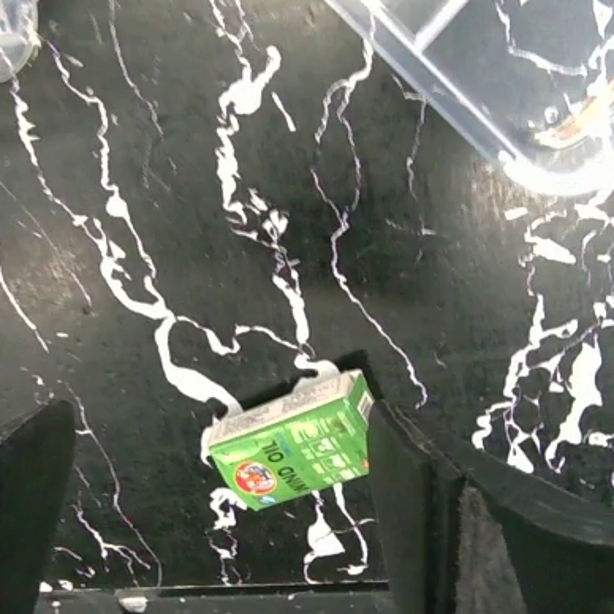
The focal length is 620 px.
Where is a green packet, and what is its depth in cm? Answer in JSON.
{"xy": [293, 447], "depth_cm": 20.9}
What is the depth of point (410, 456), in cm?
11.3
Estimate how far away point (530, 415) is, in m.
0.211
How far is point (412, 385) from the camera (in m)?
0.215
